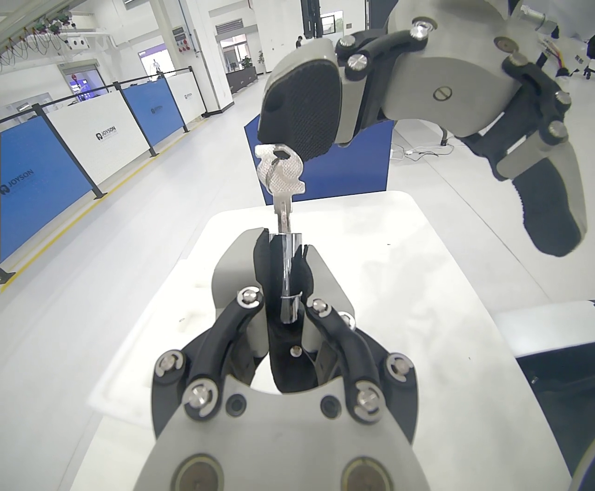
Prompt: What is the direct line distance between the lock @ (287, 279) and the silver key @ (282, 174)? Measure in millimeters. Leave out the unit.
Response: 54

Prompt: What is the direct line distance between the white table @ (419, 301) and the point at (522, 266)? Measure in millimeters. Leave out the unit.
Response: 1167

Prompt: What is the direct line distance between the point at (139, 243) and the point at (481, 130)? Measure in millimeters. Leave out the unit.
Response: 2151

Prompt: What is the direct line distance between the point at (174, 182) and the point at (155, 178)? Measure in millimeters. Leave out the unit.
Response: 469

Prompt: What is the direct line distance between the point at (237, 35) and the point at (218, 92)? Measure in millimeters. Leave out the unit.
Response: 1721

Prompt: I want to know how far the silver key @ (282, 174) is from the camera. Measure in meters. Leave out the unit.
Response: 0.115

